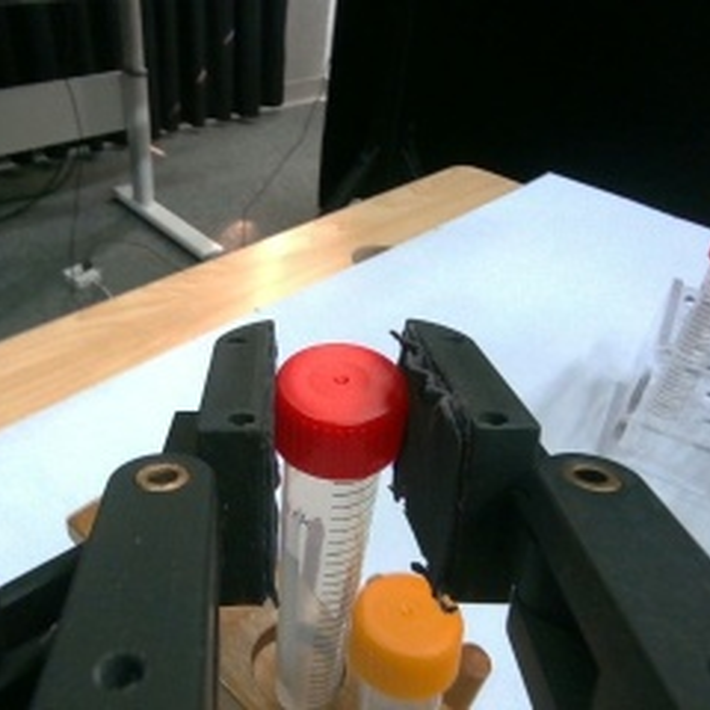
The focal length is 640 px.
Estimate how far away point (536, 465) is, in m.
0.073
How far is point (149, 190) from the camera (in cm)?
183.4
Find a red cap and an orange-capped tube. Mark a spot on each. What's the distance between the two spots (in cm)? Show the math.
Red cap: at (341, 397), depth ≈ 8.8 cm
Orange-capped tube: at (406, 634), depth ≈ 11.7 cm
Gap in the image plane ≈ 4.8 cm
Depth gap = 11.7 − 8.8 = 2.9 cm
Total distance = √(gap in the image plane² + depth gap²) = √(4.8² + 2.9²) = 5.6 cm
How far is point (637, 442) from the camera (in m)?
0.319
